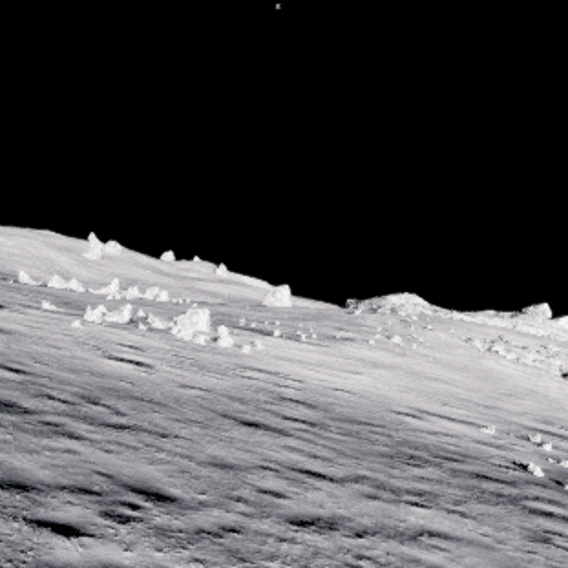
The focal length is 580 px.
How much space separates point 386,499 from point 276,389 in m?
9.15

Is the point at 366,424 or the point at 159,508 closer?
the point at 159,508

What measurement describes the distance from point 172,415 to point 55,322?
40.9 feet

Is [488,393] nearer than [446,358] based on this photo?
Yes

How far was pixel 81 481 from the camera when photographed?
720 cm

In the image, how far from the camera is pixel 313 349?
1264 inches

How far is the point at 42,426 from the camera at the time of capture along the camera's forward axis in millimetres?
9136

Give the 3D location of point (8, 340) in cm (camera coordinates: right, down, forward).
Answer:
(-833, 172, 1642)

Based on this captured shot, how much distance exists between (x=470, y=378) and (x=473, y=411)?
433 inches

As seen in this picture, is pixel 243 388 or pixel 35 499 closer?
pixel 35 499

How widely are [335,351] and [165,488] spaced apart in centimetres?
2580

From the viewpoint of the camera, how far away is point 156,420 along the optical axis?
11632 mm

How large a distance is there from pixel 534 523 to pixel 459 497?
1.34 metres

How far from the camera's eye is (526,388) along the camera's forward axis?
128 ft

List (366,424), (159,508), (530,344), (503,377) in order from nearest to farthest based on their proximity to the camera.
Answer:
(159,508) < (366,424) < (503,377) < (530,344)

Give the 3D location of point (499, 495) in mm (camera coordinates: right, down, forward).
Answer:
(4560, 4708, 13278)

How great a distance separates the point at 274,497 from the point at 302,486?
1.12m

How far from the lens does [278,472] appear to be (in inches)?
411

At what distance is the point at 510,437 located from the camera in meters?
21.8

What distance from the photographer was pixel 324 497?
9.65m

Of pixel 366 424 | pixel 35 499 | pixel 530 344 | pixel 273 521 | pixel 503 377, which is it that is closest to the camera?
pixel 35 499

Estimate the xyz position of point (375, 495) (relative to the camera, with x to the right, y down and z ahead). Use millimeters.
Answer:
(1610, 3904, 10659)

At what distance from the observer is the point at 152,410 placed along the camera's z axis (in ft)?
41.1
